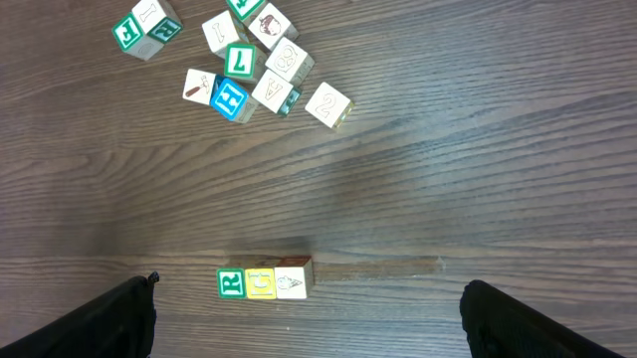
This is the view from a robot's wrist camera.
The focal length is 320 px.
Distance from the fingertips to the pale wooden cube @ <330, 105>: 21.2 centimeters.
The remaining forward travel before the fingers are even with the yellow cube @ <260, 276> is 16.9 centimeters.
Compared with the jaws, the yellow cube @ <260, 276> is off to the left.
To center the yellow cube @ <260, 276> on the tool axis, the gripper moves 5.4 centimeters left and 14.4 centimeters down.
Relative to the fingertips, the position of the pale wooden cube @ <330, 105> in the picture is higher.
